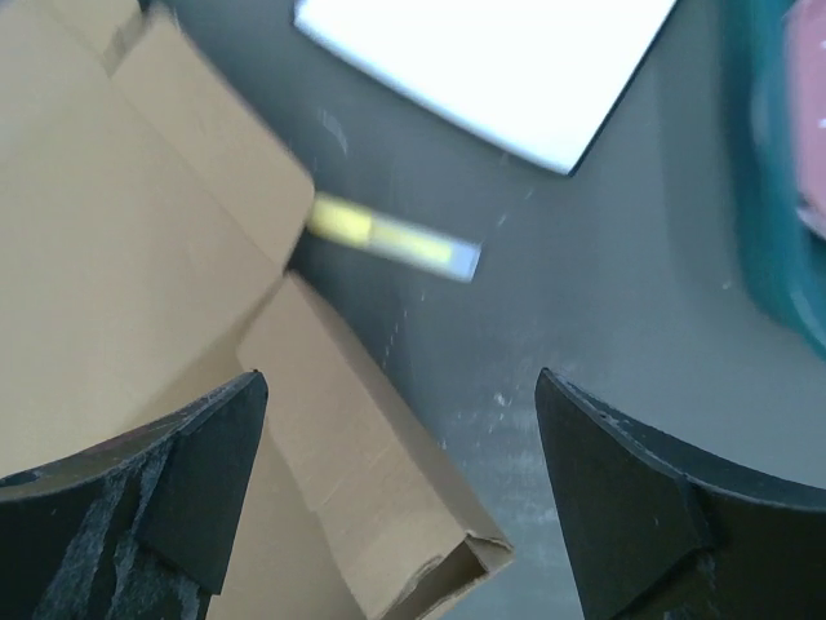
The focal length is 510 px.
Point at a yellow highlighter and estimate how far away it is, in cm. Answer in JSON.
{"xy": [340, 220], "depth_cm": 33.4}
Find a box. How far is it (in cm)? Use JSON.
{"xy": [156, 206], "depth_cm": 32.4}
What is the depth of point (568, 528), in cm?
12.1
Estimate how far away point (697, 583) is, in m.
0.069
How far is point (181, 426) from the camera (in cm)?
10.0
